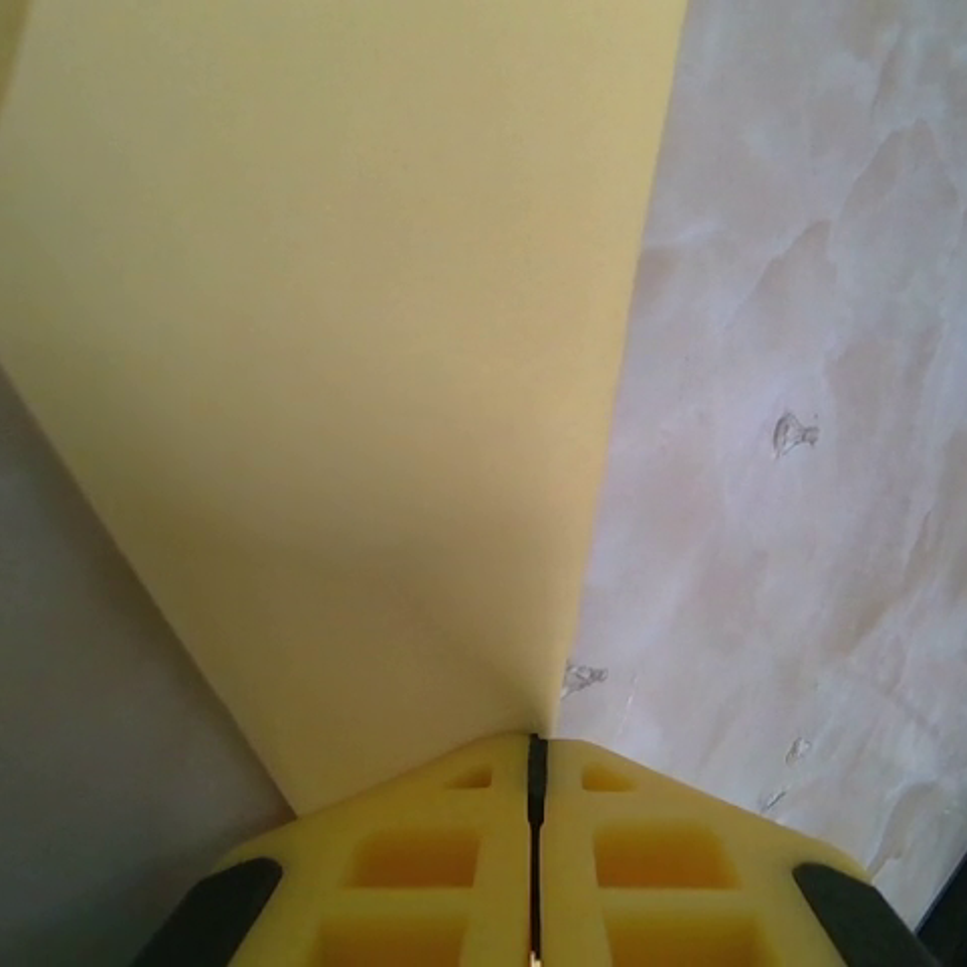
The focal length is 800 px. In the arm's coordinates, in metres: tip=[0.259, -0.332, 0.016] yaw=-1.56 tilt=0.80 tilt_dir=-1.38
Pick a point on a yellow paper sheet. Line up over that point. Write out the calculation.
Yellow paper sheet: pixel (295, 260)
Going straight down, the gripper lands at: (521, 768)
Gap right in the picture ≈ -0.026 m
Gap up in the picture ≈ 0.059 m
Picture right, in the arm's axes = (cos(yaw), sin(yaw)) = (cos(-1.56), sin(-1.56)) = (0.011, -1.000)
Picture up, in the arm's axes = (-sin(yaw), cos(yaw)) = (1.000, 0.011)
Move = gap right · picture right + gap up · picture up = -0.026 · (0.011, -1.000) + 0.059 · (1.000, 0.011) = (0.059, 0.027) m
Target = tip + move = (0.259, -0.332) + (0.059, 0.027) = (0.318, -0.305) m
Distance to move = √(0.059² + 0.027²) = 0.065 m
Lined up already (within 0.02 m)? 0.065 ≥ 0.02, so no
